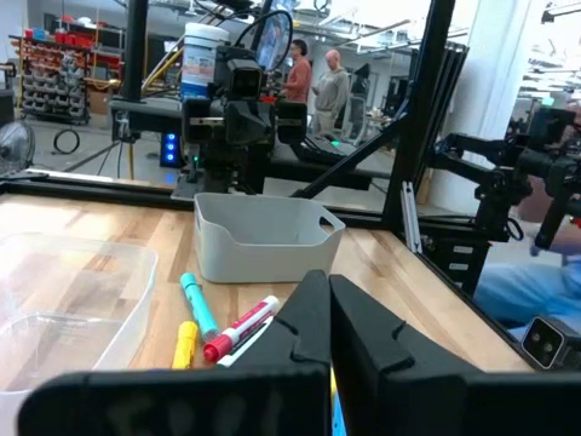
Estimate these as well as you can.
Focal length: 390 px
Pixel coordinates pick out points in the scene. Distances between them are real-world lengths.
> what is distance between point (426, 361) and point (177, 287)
Just about 0.367 meters.
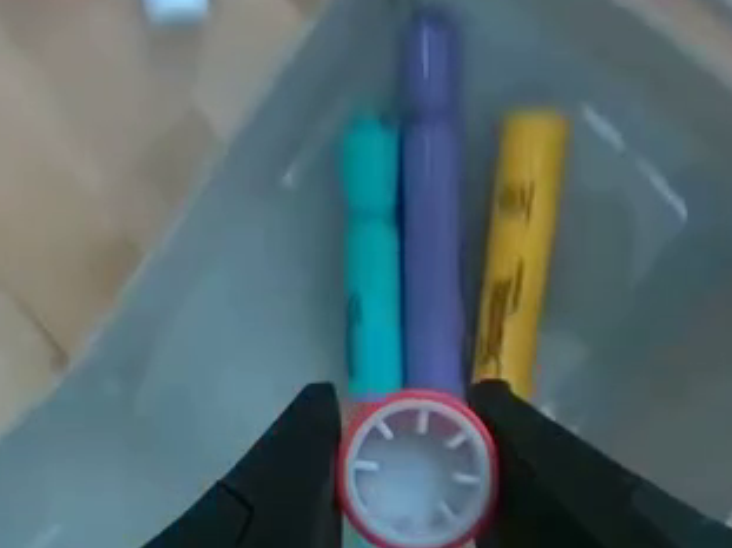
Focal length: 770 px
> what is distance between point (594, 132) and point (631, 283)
Just about 0.046 meters.
